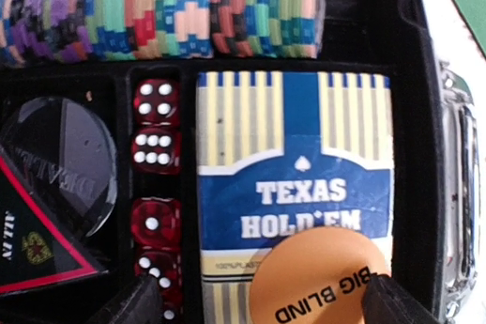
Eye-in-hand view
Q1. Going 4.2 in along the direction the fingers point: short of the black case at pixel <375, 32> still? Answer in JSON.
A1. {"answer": false}

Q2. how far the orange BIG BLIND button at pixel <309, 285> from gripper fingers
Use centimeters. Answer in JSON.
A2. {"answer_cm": 1.5}

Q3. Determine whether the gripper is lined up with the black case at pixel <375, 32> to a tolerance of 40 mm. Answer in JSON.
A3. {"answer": false}

